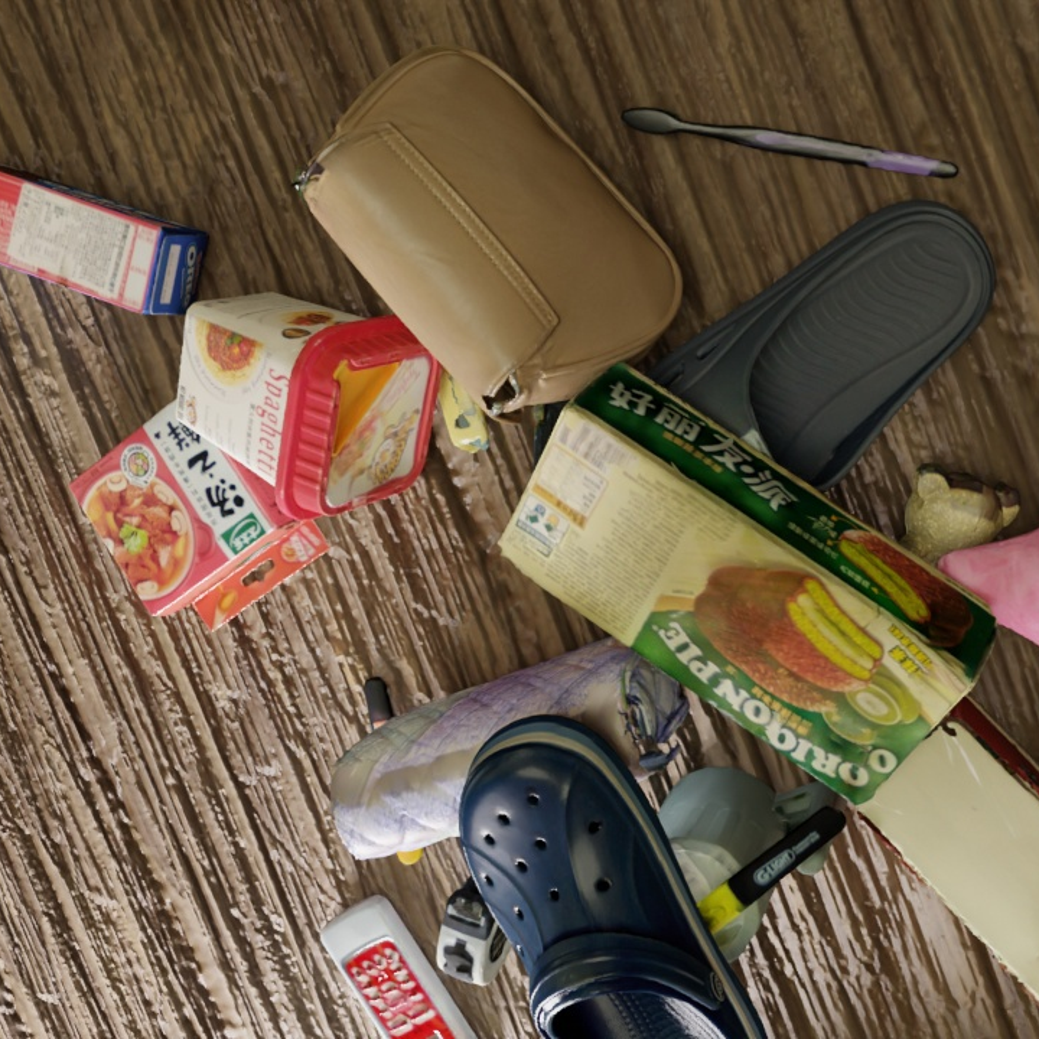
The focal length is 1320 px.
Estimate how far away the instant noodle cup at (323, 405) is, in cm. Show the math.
Opposite edges: (175, 402), (436, 402)
Actual size parallel to the image plane ≈ 15.3 cm
Size in the image = 436 - 175 = 261 px
Distance = focal length * actual size / size in the image = 1320 * 15.3 / 261 = 77.4 cm
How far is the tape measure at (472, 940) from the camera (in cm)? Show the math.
Opposite edges: (470, 880), (470, 984)
Actual size parallel to the image plane ≈ 6.6 cm
Size in the image = 984 - 880 = 104 px
Distance = focal length * actual size / size in the image = 1320 * 6.6 / 104 = 83.8 cm
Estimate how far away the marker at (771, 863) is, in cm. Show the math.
Opposite edges: (704, 920), (842, 811)
Actual size parallel to the image plane ≈ 9.3 cm
Size in the image = sqrt((842 - 704)^2 + (920 - 811)^2) = 176 px
Distance = focal length * actual size / size in the image = 1320 * 9.3 / 176 = 69.8 cm
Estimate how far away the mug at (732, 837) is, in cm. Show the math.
Opposite edges: (825, 786), (724, 957)
Actual size parallel to the image plane ≈ 11.4 cm
Size in the image = sqrt((825 - 724)^2 + (957 - 786)^2) = 199 px
Distance = focal length * actual size / size in the image = 1320 * 11.4 / 199 = 75.6 cm
